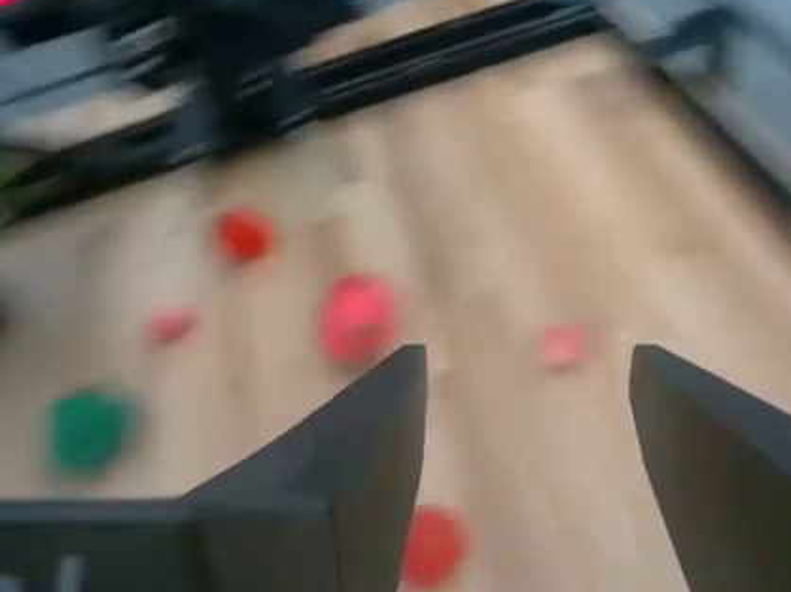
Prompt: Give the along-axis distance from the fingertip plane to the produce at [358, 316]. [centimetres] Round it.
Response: 25

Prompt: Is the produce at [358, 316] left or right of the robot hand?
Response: left

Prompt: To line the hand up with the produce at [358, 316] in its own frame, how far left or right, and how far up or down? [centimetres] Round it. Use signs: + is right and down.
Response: [-9, 11]

